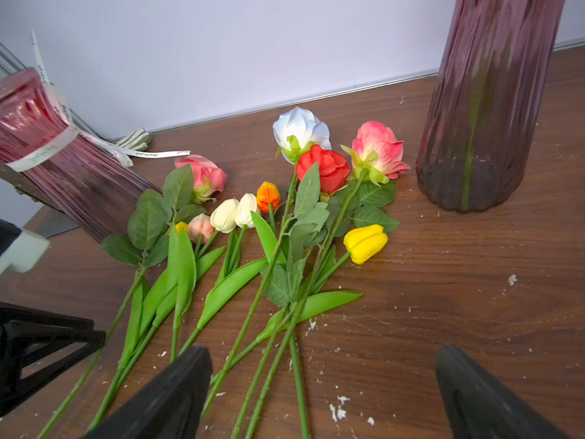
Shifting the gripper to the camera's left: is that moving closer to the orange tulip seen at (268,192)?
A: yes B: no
A
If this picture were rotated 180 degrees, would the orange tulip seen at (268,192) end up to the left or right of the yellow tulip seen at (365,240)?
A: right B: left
A
